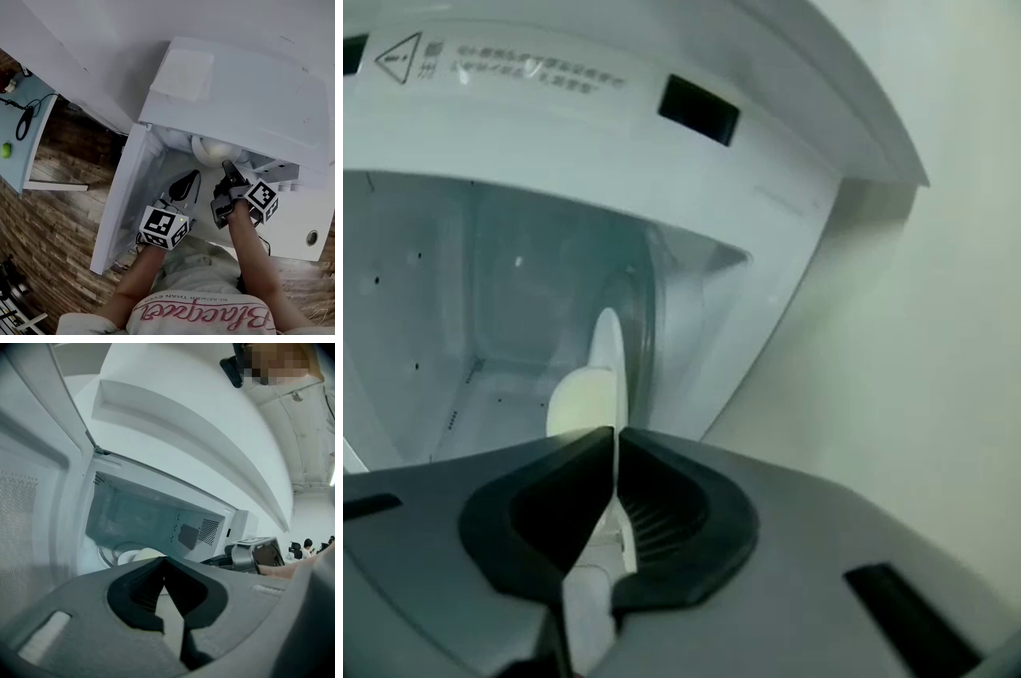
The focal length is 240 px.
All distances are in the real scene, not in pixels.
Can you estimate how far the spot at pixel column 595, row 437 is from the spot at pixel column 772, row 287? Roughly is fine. 96 mm
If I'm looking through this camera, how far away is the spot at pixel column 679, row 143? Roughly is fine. 51 mm
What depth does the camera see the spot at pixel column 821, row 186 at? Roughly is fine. 78 mm
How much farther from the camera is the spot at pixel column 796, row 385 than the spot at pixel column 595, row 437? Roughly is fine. 24 mm
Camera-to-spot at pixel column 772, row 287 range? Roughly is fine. 96 mm
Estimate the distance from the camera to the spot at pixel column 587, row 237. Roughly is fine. 266 mm
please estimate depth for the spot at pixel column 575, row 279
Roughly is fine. 296 mm
